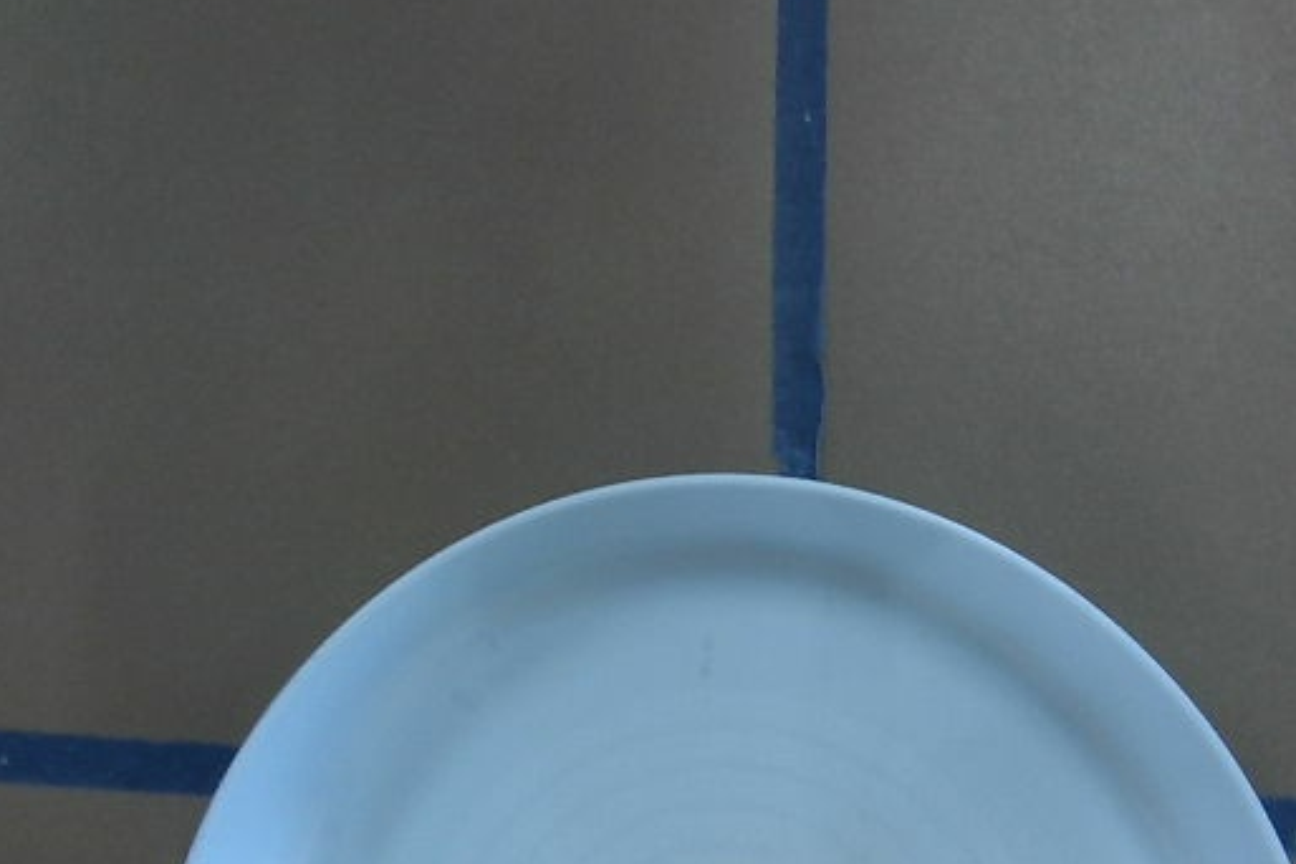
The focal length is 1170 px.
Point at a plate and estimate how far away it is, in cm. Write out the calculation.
Pixel: (660, 713)
Opposite edges: (213, 803), (1259, 803)
Size in the image = 1259 − 213 = 1046 px
Real size ≈ 17.0 cm
Distance from the camera = focal length × real size / size in the image = 1170 × 17.0 / 1046 = 19.0 cm
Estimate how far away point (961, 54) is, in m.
0.23
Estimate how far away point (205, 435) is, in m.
0.23
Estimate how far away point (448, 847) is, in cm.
20.5
